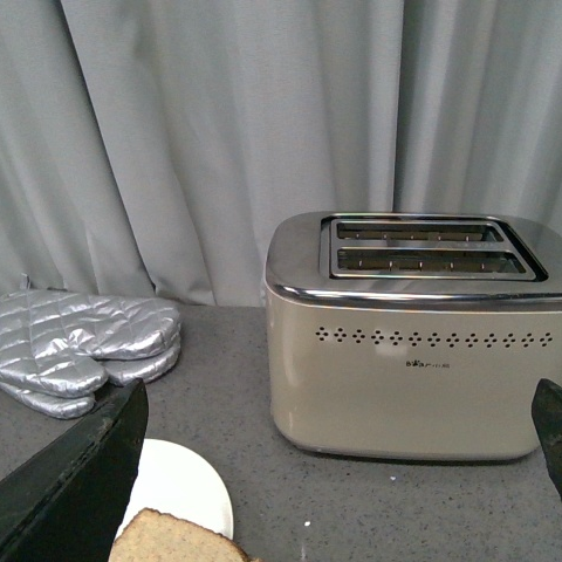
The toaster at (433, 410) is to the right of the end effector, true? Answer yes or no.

Yes.

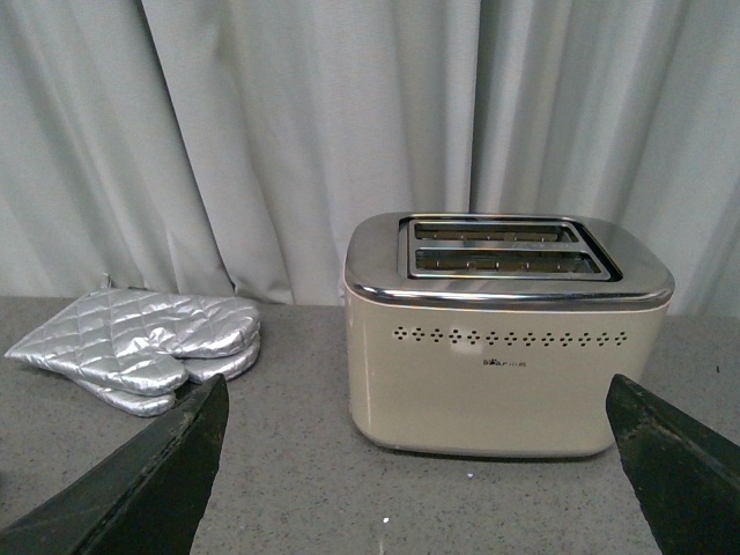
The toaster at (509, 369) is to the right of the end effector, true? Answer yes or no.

Yes.

